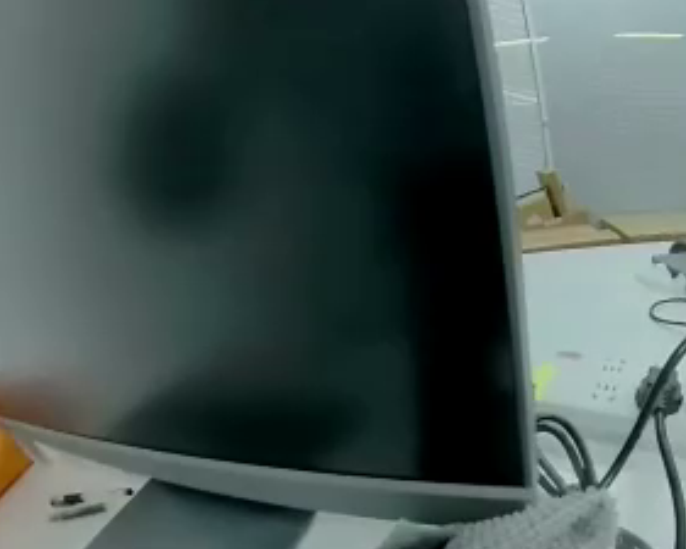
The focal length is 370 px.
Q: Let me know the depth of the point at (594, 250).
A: Somewhere near 0.731 meters.
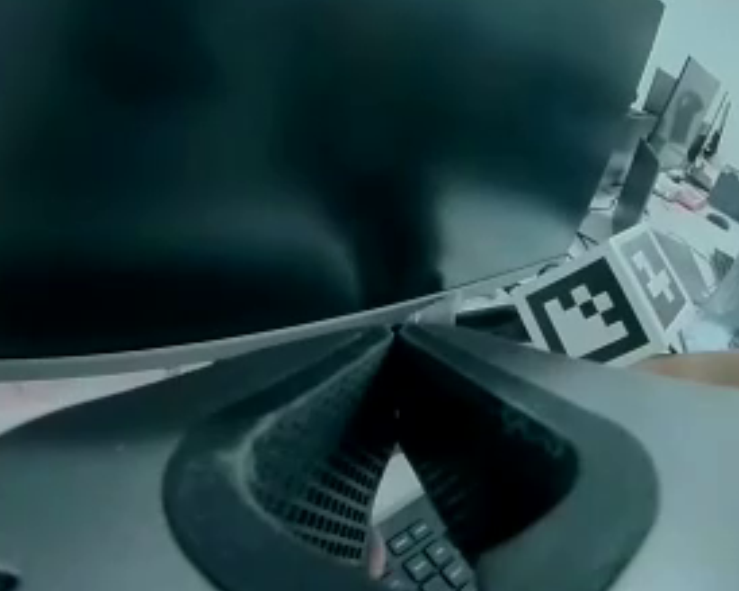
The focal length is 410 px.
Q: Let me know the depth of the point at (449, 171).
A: Somewhere near 0.261 meters.
